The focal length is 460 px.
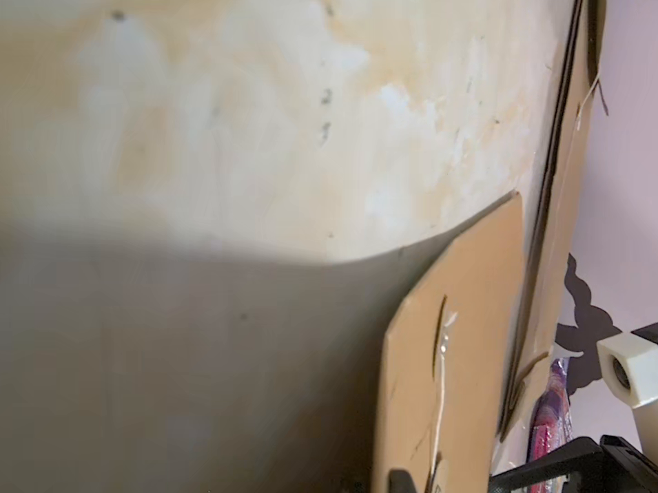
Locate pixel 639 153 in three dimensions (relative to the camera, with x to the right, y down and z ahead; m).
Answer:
(0.413, -0.116, 0.579)

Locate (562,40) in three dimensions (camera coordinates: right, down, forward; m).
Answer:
(0.150, -0.123, 0.282)

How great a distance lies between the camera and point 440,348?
137 mm

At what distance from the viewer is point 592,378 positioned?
2.088 feet

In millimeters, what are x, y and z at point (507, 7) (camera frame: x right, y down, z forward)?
(65, -81, 160)

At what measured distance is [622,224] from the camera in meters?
0.596

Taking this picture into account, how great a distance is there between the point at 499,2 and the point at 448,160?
6.0 centimetres

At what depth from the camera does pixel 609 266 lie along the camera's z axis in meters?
0.610

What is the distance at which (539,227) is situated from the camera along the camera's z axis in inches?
12.26

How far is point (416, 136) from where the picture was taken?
11.1 cm

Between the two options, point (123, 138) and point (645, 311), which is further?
point (645, 311)

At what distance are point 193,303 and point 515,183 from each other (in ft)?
0.677

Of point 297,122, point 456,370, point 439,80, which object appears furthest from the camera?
point 456,370

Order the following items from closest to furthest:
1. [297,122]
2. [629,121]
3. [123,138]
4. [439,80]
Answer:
[123,138] < [297,122] < [439,80] < [629,121]

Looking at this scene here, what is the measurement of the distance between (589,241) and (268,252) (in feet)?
2.188

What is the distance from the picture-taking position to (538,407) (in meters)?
0.487

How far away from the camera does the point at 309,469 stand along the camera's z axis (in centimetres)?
9.5

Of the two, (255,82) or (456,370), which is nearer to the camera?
(255,82)

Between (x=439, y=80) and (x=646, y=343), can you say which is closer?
(x=439, y=80)

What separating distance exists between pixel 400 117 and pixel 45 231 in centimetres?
7.5

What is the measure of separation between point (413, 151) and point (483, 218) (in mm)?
74

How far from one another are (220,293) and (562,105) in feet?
1.068

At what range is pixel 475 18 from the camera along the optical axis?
0.437 feet
